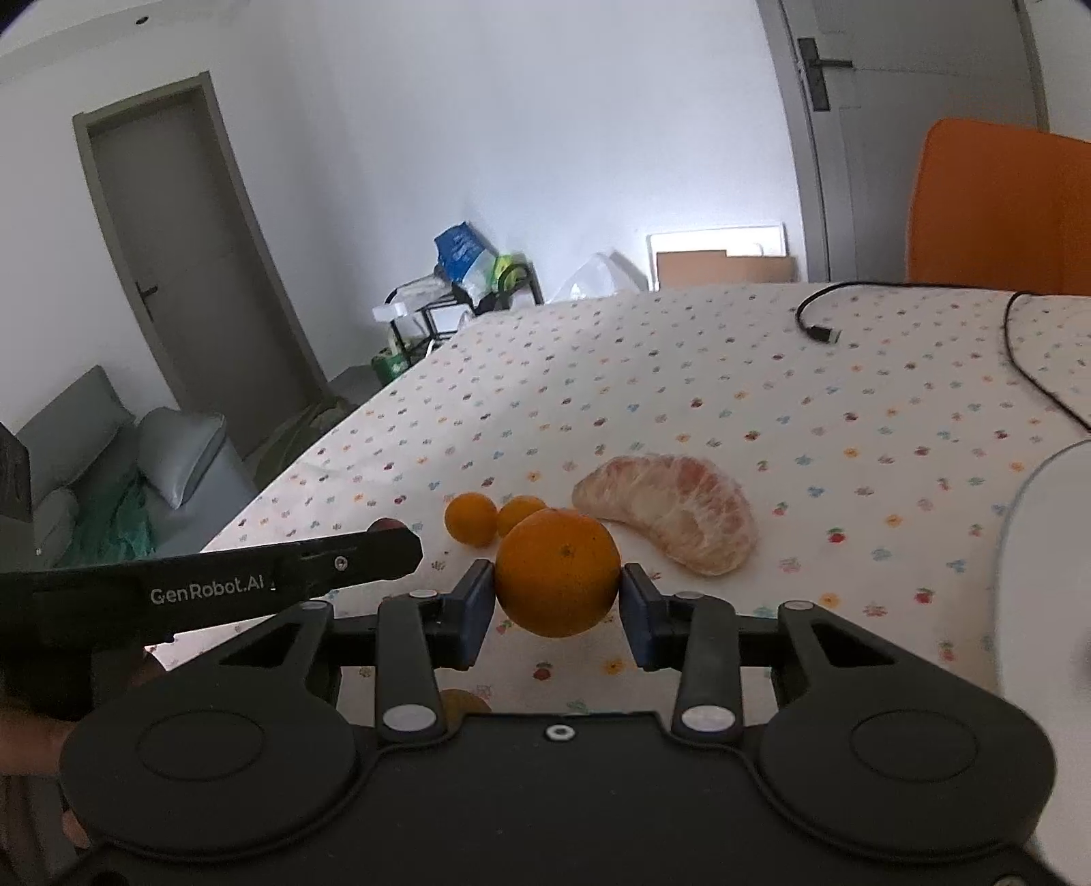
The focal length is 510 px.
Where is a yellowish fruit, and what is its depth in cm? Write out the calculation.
Pixel: (471, 512)
Endpoints: (468, 545), (472, 492)
Span in pixels = √((472 − 468)² + (545 − 492)²) = 53 px
Real span ≈ 2.5 cm
Depth = focal length × real span ÷ span in pixels = 510 × 2.5 ÷ 53 = 24.1 cm
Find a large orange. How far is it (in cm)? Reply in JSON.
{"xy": [558, 564], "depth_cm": 12.3}
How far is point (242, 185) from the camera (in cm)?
203.2
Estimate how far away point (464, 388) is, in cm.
40.3
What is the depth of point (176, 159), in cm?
169.8
